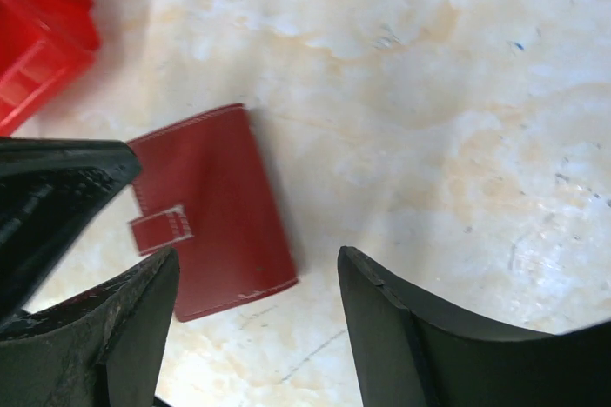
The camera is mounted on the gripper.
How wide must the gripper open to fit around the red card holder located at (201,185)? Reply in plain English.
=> It's about 7.9 cm across.
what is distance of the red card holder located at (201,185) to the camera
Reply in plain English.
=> Close to 20.3 cm.
